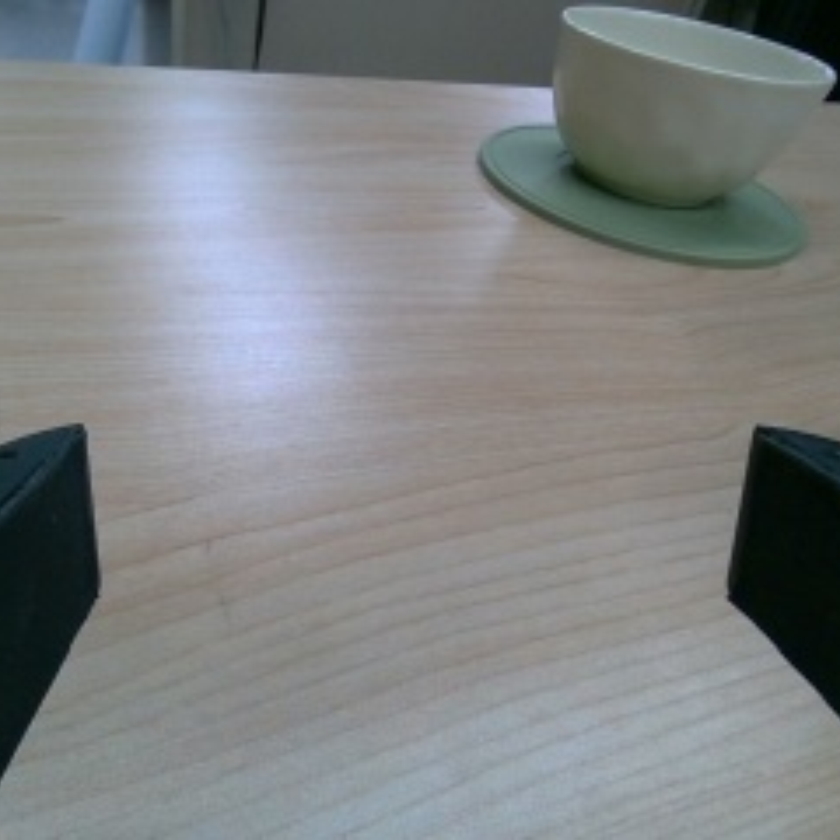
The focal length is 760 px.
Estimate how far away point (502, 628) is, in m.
0.162
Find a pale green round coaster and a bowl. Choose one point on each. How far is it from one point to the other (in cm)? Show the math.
Pale green round coaster: at (740, 232), depth ≈ 34.4 cm
Bowl: at (684, 96), depth ≈ 30.2 cm
Difference across the image ≈ 6.3 cm
Depth difference = 34.4 − 30.2 = 4.2 cm
Distance = √(difference across the image² + depth difference²) = √(6.3² + 4.2²) = 7.6 cm
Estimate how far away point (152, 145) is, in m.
0.339
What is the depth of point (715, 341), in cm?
27.1
